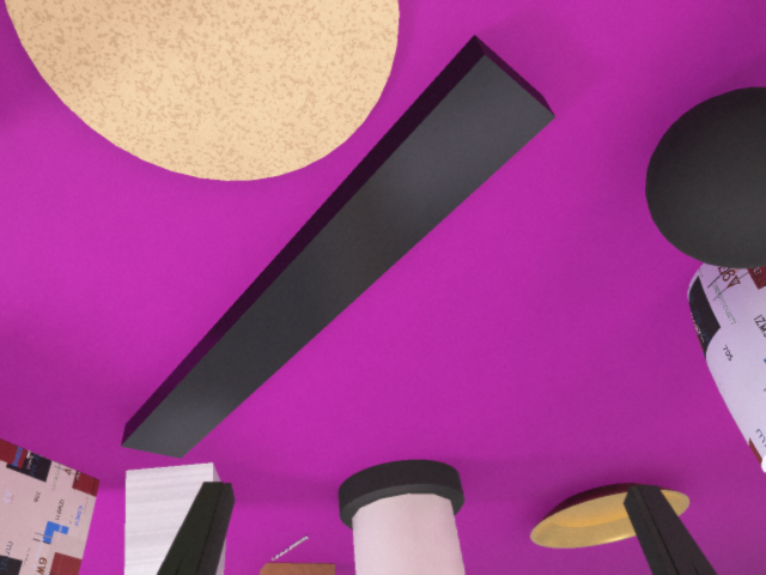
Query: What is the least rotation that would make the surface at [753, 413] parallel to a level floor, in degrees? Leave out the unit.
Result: 89
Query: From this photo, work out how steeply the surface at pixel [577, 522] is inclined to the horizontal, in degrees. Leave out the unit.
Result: 2
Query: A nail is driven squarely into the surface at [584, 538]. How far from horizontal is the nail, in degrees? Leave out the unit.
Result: 55
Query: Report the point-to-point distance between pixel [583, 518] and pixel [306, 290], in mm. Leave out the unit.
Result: 408
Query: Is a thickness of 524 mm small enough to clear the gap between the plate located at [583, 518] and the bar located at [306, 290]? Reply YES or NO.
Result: NO
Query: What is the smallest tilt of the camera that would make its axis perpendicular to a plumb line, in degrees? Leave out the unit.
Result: 41
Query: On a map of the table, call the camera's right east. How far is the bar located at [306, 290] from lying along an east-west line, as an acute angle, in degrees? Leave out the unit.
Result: 50
